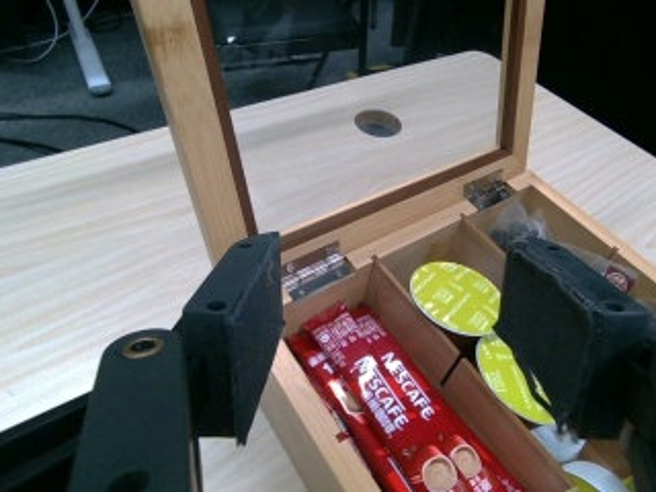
Let me know the depth of the point at [396, 234]. [cm] Return JSON.
=> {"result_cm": 25.8}
In terms of depth, which comes first from the camera: the point at [390, 388] or the point at [138, 298]? Return JSON.
=> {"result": "point at [390, 388]"}
In terms of distance from the camera, does the point at [134, 191] exceed the point at [400, 140]? Return JSON.
=> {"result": true}
Could you estimate how far the point at [402, 458] is from the camera (cm)? Return JSON.
=> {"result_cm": 19.5}
Quick one: depth of the point at [107, 39] (cm)? Return JSON.
=> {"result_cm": 177.7}
